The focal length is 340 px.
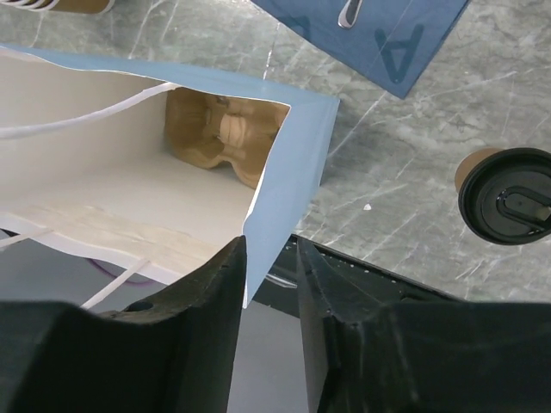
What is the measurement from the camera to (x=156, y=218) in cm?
26.9

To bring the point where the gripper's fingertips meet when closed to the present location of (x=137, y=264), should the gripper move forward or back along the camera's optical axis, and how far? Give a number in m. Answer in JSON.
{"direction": "forward", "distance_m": 0.058}

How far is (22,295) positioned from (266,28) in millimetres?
673

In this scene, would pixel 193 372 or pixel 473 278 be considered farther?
pixel 473 278

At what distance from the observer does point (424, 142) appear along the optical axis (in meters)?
0.387

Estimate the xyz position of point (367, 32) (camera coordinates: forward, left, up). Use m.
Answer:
(0.362, -0.092, 0.186)

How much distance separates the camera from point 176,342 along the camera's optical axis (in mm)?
55

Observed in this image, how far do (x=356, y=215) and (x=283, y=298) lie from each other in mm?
168

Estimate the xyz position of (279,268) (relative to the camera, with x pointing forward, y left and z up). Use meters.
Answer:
(0.486, 0.004, -0.092)

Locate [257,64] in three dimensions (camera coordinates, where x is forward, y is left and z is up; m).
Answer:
(0.404, 0.029, 0.169)

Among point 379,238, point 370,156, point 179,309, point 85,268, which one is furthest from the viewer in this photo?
point 85,268

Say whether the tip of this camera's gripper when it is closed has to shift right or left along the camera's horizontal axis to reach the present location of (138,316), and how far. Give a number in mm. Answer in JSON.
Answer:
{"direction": "left", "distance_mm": 22}

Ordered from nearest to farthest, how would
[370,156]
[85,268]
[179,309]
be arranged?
[179,309], [370,156], [85,268]

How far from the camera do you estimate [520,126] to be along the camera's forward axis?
0.358 meters

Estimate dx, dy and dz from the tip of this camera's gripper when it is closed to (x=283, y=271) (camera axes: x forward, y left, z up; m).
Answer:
(0.337, -0.008, -0.077)

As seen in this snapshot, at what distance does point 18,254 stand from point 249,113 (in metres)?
0.540

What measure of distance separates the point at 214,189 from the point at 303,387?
38.5cm

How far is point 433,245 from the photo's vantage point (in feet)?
1.390

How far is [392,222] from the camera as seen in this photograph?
42.7cm

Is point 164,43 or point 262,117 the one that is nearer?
point 262,117

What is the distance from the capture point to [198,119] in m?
0.421

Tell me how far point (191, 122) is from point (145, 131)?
0.192 ft

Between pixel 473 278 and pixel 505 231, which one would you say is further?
pixel 473 278

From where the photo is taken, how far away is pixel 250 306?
522 mm

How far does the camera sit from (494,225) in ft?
0.978

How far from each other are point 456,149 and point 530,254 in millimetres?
157

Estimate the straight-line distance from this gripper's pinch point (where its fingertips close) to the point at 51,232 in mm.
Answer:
167
